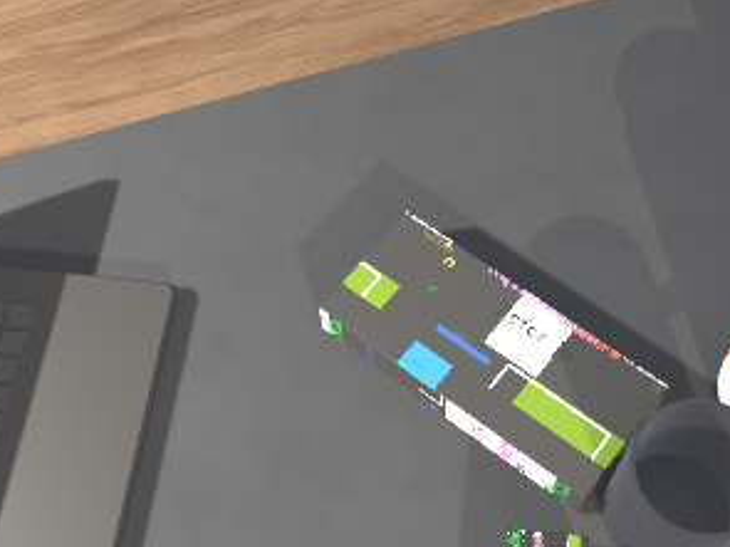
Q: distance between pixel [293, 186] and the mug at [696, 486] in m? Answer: About 0.333 m
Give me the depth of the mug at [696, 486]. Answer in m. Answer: About 0.624 m
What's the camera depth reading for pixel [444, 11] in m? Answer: About 1.722 m
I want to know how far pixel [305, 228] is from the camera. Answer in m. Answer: About 0.728 m
